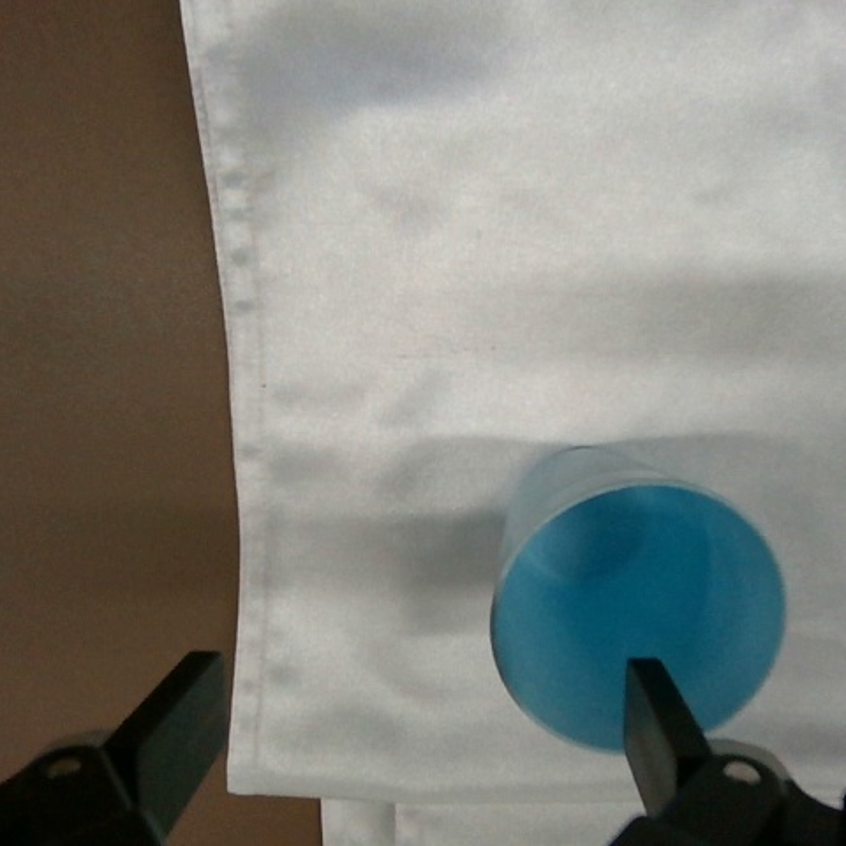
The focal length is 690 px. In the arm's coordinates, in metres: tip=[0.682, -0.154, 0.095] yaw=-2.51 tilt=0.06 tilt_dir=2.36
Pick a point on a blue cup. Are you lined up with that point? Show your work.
Blue cup: at (630, 563)
Going straight down, the gripper lands at: (439, 559)
Offset right in the image ≈ 0.071 m
Offset up in the image ≈ -0.003 m
Image right, in the arm's axes = (cos(yaw), sin(yaw)) = (cos(-2.51), sin(-2.51)) = (-0.807, -0.590)
Image up, in the arm's axes = (-sin(yaw), cos(yaw)) = (0.590, -0.807)
Move = offset right · image right + offset up · image up = 0.071 · (-0.807, -0.590) + (-0.003) · (0.590, -0.807) = (-0.059, -0.039) m
Goal = tip + move = (0.682, -0.154) + (-0.059, -0.039) = (0.623, -0.193) m
Distance to move = √((-0.059)² + (-0.039)²) = 0.071 m
Lined up (within 0.02 m)? 0.071 ≥ 0.02, so no
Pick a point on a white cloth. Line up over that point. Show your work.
White cloth: at (716, 237)
Going straight down, the gripper lands at: (439, 559)
Offset right in the image ≈ 0.099 m
Offset up in the image ≈ 0.116 m
Image right, in the arm's axes = (cos(yaw), sin(yaw)) = (cos(-2.51), sin(-2.51)) = (-0.807, -0.590)
Image up, in the arm's axes = (-sin(yaw), cos(yaw)) = (0.590, -0.807)
Move = offset right · image right + offset up · image up = 0.099 · (-0.807, -0.590) + 0.116 · (0.590, -0.807) = (-0.011, -0.152) m
Goal = tip + move = (0.682, -0.154) + (-0.011, -0.152) = (0.671, -0.306) m
Distance to move = √((-0.011)² + (-0.152)²) = 0.152 m
Lined up already (within 0.02 m)? 0.152 ≥ 0.02, so no
